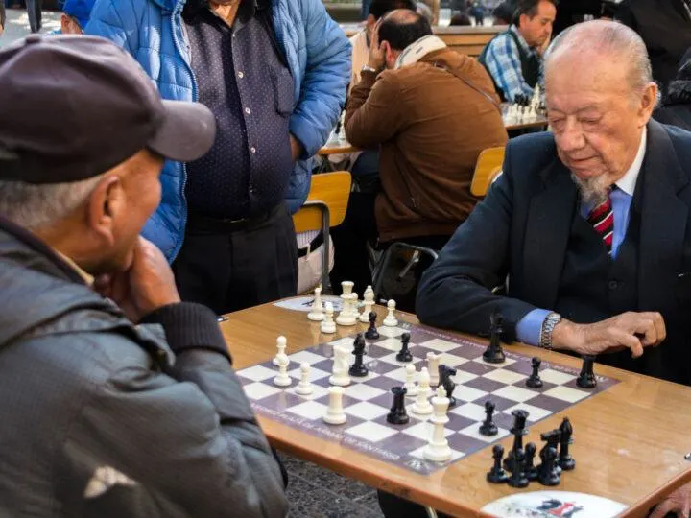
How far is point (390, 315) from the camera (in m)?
2.935
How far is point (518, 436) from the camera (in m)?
2.035
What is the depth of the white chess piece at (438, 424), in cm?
205.7
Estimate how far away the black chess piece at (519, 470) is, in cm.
195.6
